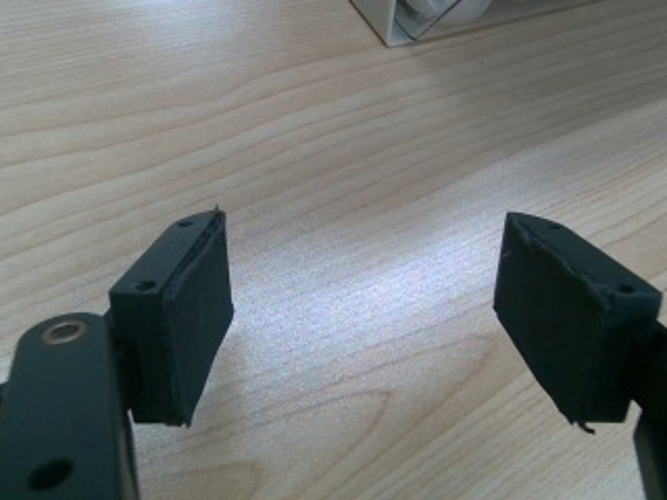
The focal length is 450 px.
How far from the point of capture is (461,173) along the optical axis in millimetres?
172

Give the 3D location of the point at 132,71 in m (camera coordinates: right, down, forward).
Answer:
(-0.076, -0.068, 0.171)

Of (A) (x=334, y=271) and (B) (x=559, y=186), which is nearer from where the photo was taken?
(A) (x=334, y=271)

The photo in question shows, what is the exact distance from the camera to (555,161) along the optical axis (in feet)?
0.601

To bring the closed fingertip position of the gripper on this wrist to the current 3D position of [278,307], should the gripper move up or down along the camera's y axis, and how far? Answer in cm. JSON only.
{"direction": "down", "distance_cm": 2.2}

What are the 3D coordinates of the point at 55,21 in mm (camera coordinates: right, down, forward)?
(-110, -90, 177)

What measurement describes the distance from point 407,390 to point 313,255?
5.0 cm

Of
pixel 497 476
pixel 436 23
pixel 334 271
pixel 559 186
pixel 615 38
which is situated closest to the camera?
pixel 497 476

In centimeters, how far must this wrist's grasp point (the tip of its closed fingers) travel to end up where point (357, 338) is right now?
4.2

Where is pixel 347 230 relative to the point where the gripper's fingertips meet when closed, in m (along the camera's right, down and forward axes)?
(-0.001, -0.002, 0.045)

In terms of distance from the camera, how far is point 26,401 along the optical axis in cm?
5.8

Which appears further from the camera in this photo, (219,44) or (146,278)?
(219,44)

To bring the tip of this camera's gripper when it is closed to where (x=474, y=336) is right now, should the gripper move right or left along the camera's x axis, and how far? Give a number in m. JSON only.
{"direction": "right", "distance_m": 0.039}

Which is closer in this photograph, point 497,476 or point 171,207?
point 497,476

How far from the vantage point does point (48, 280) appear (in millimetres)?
130

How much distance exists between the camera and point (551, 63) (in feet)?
0.701

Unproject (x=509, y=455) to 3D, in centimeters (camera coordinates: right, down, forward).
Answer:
(4.9, 5.7, 12.5)

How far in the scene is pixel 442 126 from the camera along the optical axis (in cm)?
18.3

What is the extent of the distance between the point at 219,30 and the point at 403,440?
6.79 inches

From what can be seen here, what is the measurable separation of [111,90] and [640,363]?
0.585 ft

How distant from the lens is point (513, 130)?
7.41 inches

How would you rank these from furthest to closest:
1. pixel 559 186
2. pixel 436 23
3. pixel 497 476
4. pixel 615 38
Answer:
pixel 615 38 > pixel 436 23 > pixel 559 186 > pixel 497 476

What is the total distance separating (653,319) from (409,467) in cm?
7.5

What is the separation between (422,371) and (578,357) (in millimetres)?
61

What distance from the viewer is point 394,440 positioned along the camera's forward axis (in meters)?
0.123

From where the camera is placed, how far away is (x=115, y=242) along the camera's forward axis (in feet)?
0.453
